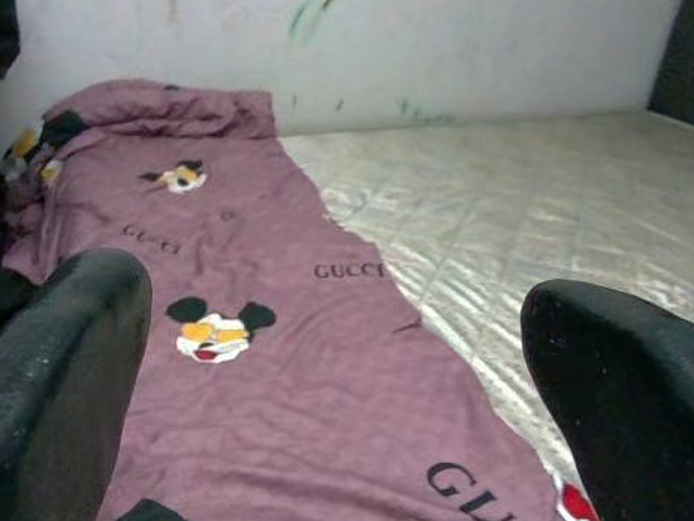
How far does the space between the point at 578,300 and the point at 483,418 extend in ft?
1.943

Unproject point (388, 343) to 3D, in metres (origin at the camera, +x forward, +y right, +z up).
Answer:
(0.758, 0.049, -0.102)

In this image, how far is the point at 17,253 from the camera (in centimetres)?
110.4

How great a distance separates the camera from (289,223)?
3.264 ft

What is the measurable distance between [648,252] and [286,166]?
66.8cm

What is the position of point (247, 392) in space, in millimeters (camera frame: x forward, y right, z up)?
(660, -110, -144)

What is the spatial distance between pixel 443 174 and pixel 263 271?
598mm

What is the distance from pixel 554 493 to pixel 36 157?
1092 mm

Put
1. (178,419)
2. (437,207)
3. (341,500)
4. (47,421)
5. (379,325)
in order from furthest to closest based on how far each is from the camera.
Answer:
(437,207)
(379,325)
(178,419)
(341,500)
(47,421)

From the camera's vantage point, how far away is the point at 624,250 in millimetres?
1075

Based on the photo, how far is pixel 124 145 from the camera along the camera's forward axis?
1.198m

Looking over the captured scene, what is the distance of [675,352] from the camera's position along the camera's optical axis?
7.3 centimetres

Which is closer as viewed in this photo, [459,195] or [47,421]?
[47,421]

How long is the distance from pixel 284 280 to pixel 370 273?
0.128 meters

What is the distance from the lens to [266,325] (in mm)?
769

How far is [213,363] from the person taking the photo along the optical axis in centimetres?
70.1

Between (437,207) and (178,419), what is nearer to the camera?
(178,419)

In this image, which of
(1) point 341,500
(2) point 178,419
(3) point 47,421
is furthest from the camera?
(2) point 178,419

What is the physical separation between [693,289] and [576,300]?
101.6 centimetres

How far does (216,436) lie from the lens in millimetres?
596

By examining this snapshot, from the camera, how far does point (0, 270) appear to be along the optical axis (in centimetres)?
99.3

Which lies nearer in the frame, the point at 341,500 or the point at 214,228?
the point at 341,500

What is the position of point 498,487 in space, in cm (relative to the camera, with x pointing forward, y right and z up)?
(57.2, 13.8, -20.8)
